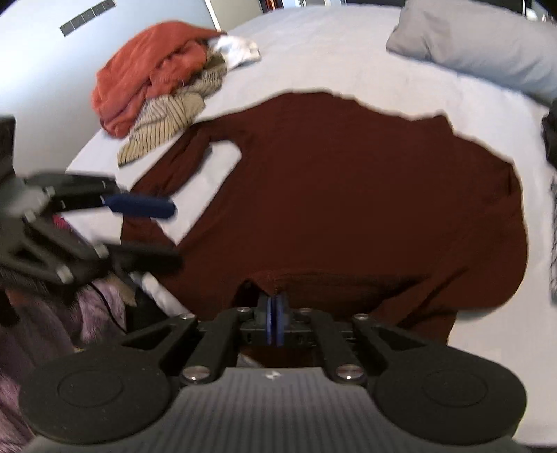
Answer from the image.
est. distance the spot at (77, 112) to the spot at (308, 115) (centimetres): 163
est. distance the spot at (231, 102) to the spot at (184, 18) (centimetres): 180
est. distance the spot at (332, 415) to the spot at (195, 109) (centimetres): 62
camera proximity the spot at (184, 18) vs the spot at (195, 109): spot at (195, 109)
